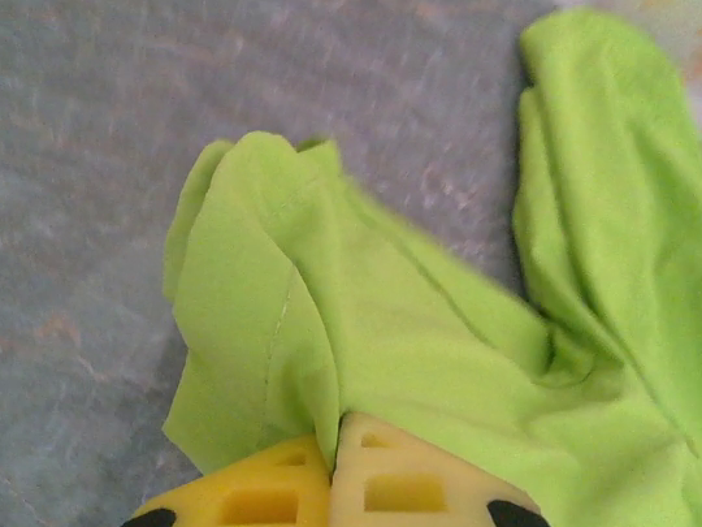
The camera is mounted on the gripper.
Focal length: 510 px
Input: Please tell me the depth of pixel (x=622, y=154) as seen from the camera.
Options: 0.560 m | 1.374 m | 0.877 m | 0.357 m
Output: 0.357 m
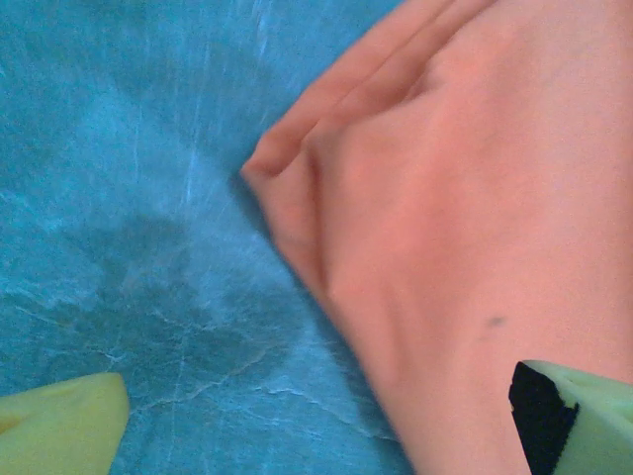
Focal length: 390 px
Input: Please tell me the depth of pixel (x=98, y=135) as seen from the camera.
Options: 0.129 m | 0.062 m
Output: 0.129 m
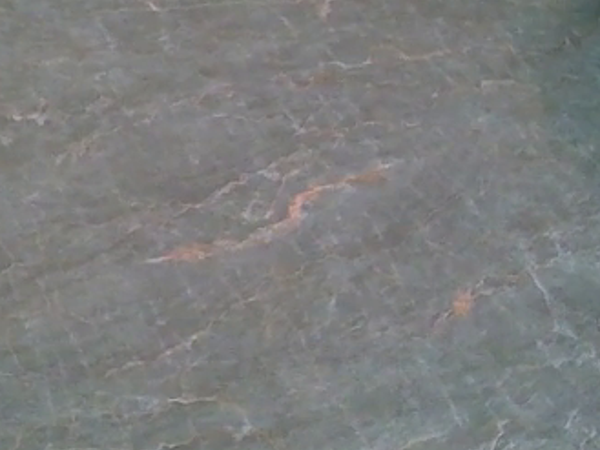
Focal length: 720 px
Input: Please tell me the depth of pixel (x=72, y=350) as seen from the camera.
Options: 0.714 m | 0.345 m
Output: 0.345 m
